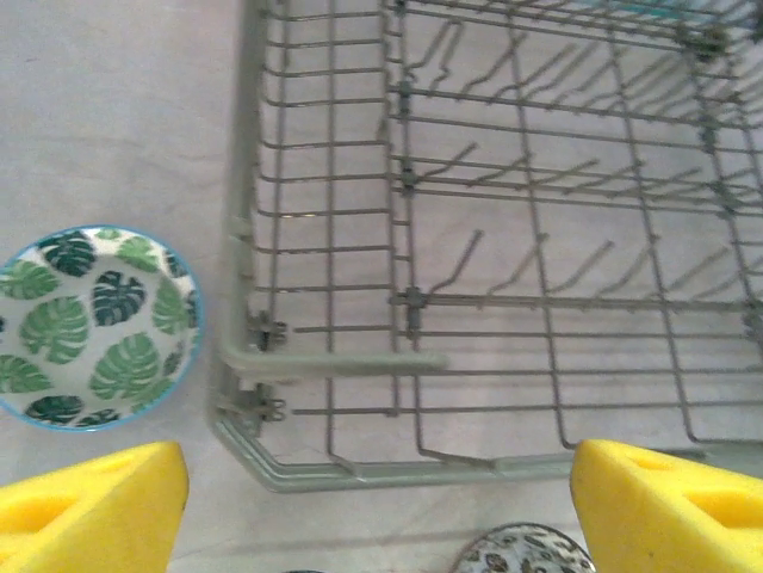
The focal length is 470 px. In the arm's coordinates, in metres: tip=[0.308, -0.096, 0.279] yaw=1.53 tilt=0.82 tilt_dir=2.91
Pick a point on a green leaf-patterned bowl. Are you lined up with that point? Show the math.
Green leaf-patterned bowl: pixel (88, 328)
Going straight down, the gripper lands at: (302, 459)
Gap right in the picture ≈ -0.147 m
Gap up in the picture ≈ 0.081 m
Picture right, in the arm's axes = (cos(yaw), sin(yaw)) = (cos(1.53), sin(1.53)) = (0.041, 0.999)
Picture up, in the arm's axes = (-sin(yaw), cos(yaw)) = (-0.999, 0.041)
Move = gap right × picture right + gap up × picture up = -0.147 × (0.041, 0.999) + 0.081 × (-0.999, 0.041) = (-0.087, -0.144) m
Target = tip + move = (0.308, -0.096) + (-0.087, -0.144) = (0.221, -0.240) m
Length of the move = √((-0.087)² + (-0.144)²) = 0.168 m
Lined up (within 0.02 m)? 0.168 ≥ 0.02, so no
